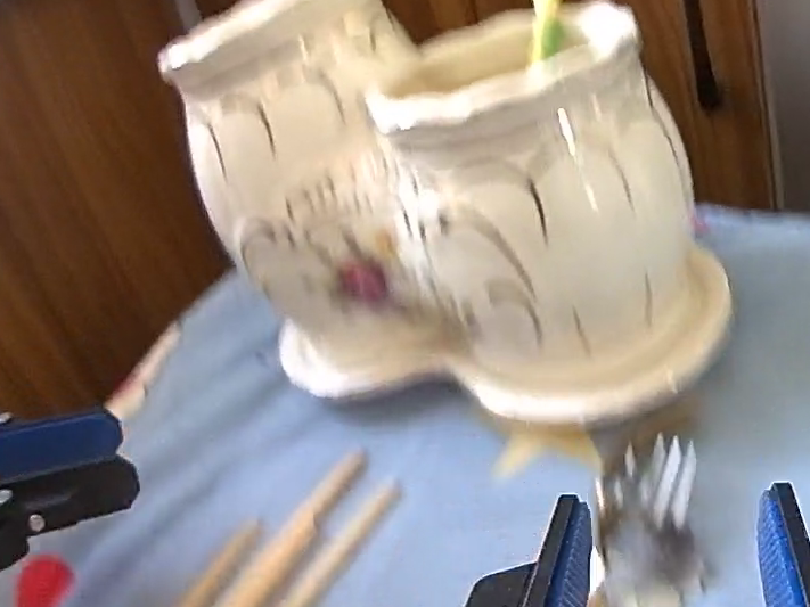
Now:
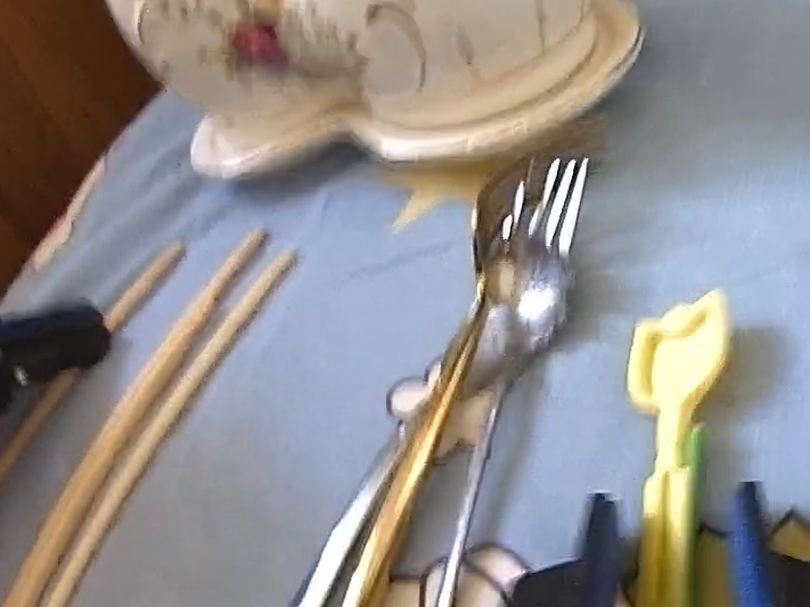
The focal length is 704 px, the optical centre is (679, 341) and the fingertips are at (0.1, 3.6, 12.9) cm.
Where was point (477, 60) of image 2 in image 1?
[587, 333]
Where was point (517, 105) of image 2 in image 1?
[621, 372]
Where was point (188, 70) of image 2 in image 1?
[291, 294]
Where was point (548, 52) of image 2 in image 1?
[651, 323]
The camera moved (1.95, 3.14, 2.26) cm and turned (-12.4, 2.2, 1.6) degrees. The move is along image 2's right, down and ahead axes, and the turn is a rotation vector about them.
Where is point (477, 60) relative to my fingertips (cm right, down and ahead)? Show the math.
In image 1: (587, 333)
Lens distortion: too large to triangulate
Depth by eye ≈ 17.2 cm
Right of the camera ≈ -5.4 cm
Down from the camera ≈ -7.5 cm
Offset = (right, down, depth) - fingertips = (-5.4, -7.5, 17.2) - (0.1, 3.6, 12.9) = (-5.5, -11.1, 4.3) cm
Would closing now pinch that exact spot? no
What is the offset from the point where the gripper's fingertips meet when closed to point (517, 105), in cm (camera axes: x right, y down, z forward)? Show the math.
In image 1: (621, 372)
Lens distortion: too large to triangulate
Depth by eye ≈ 18.5 cm
Right of the camera ≈ -4.5 cm
Down from the camera ≈ -6.6 cm
Offset = (right, down, depth) - fingertips = (-4.5, -6.6, 18.5) - (0.1, 3.6, 12.9) = (-4.6, -10.2, 5.6) cm
Would closing now pinch that exact spot? no
